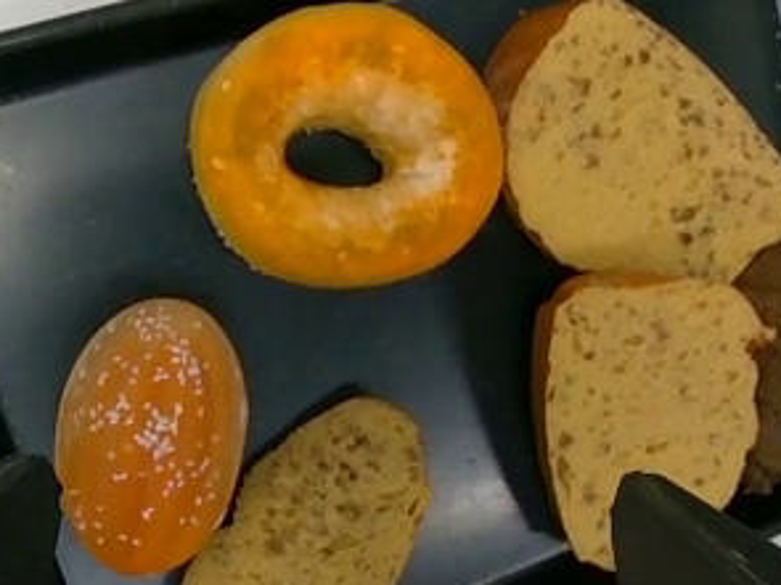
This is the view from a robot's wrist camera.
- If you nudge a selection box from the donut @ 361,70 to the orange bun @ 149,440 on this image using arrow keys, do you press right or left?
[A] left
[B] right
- A
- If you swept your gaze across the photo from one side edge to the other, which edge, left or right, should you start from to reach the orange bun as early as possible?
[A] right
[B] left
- B
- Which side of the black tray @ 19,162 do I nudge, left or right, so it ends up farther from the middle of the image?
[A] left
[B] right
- B
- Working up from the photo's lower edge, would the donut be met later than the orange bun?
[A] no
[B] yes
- B
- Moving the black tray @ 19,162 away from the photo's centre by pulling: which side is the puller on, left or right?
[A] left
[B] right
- A
